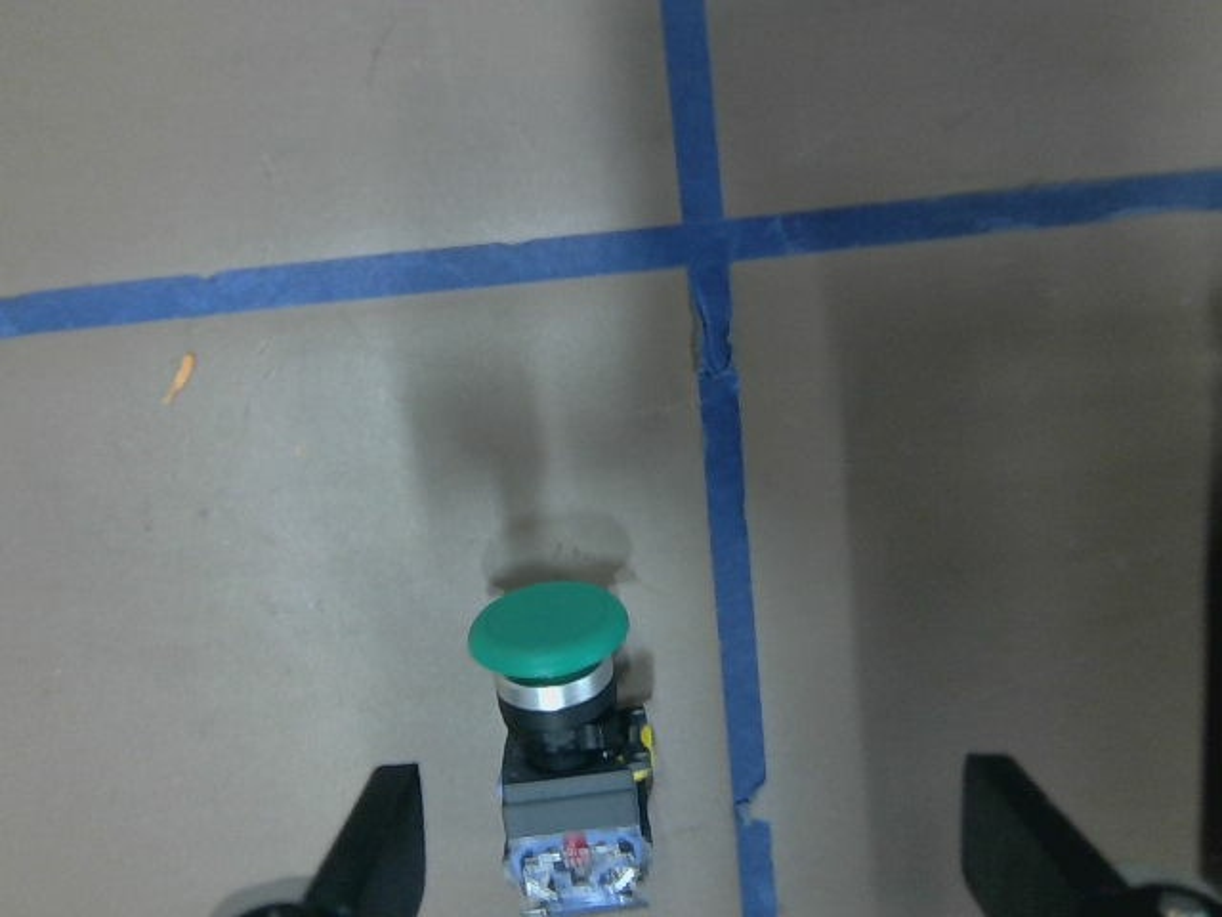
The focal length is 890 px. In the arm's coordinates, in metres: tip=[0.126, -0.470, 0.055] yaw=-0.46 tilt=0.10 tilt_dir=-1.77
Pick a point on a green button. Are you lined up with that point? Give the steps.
Green button: pixel (550, 640)
Going straight down, the gripper lands at: (657, 619)
Gap right in the image ≈ -0.026 m
Gap up in the image ≈ 0.007 m (measured in the arm's xy plane; from this camera angle, the point appears below the landing spot)
Image right, in the arm's axes = (cos(yaw), sin(yaw)) = (cos(-0.46), sin(-0.46)) = (0.896, -0.444)
Image up, in the arm's axes = (-sin(yaw), cos(yaw)) = (0.444, 0.896)
Move = gap right * image right + gap up * image up = -0.026 * (0.896, -0.444) + 0.007 * (0.444, 0.896) = (-0.020, 0.018) m
Goal = tip + move = (0.126, -0.470) + (-0.020, 0.018) = (0.106, -0.452) m
Distance to move = sqrt((-0.020)^2 + 0.018^2) = 0.027 m
Lined up (within 0.02 m)? 0.027 >= 0.02, so no
